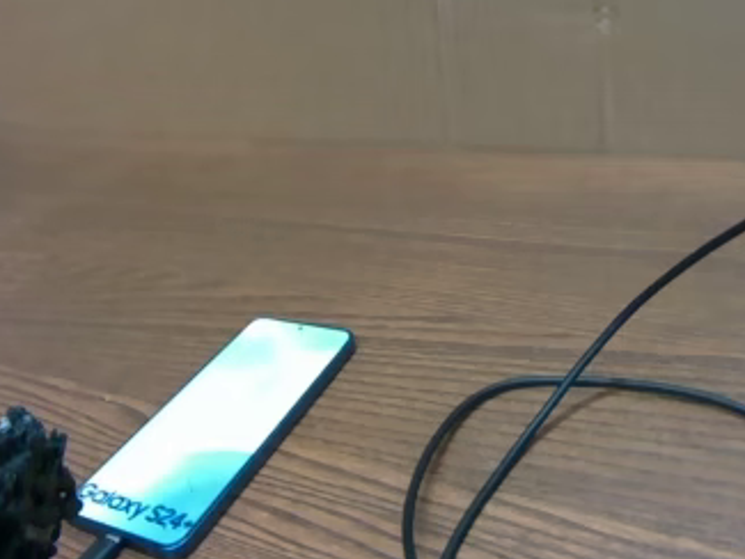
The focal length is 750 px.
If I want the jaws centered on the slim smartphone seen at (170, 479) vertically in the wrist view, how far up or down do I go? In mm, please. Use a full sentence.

Seen from the wrist camera, the slim smartphone seen at (170, 479) sits off the gripper axis vertically, at 200 millimetres down.

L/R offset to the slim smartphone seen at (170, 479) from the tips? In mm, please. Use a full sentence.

To be in line with the slim smartphone seen at (170, 479), the fingertips should slide 124 millimetres to the left.

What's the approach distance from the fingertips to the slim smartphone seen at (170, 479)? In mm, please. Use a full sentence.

The fingertips would come level with the slim smartphone seen at (170, 479) after a forward move of 187 millimetres.

